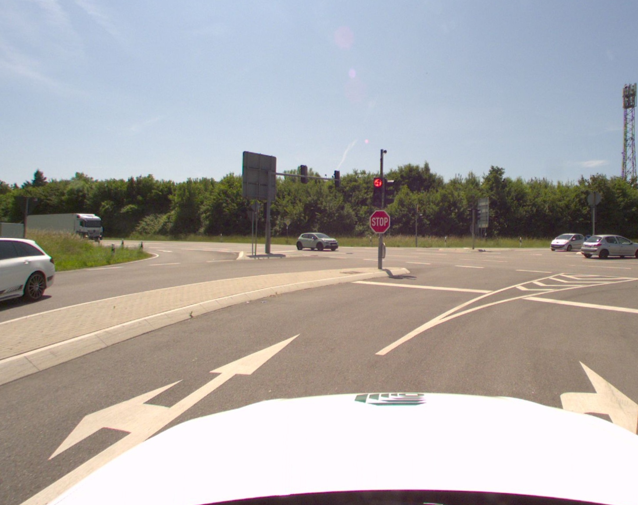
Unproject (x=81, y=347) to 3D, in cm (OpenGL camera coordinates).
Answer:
(-293, -116, -599)

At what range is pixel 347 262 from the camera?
71.8 ft

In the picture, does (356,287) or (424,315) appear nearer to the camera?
(424,315)

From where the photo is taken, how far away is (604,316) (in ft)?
24.1

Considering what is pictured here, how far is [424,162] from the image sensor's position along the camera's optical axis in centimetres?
6812

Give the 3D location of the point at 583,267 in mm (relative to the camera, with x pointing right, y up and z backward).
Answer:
(12290, -708, -18123)

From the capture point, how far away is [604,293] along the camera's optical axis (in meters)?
10.3

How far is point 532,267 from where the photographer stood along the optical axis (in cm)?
1840

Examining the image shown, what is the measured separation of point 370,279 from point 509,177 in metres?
55.9

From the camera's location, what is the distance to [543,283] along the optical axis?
12550mm

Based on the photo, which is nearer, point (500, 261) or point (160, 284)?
point (160, 284)

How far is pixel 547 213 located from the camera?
55988mm

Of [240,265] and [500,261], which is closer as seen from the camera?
[240,265]

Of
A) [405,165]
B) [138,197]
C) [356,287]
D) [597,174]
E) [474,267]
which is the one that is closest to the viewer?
[356,287]

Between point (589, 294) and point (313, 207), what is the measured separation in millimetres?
55329

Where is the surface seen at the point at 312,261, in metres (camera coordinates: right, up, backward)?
(-0.16, -0.44, -23.28)

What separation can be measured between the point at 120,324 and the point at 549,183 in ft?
233

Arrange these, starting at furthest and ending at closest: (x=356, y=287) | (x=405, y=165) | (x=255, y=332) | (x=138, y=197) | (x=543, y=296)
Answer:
(x=138, y=197) > (x=405, y=165) > (x=356, y=287) > (x=543, y=296) > (x=255, y=332)

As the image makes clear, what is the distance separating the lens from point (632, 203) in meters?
55.9

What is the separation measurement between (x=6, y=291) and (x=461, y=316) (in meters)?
9.18

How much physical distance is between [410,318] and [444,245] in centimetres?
3527

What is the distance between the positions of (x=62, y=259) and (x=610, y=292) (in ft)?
47.1

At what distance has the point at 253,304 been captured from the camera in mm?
9457
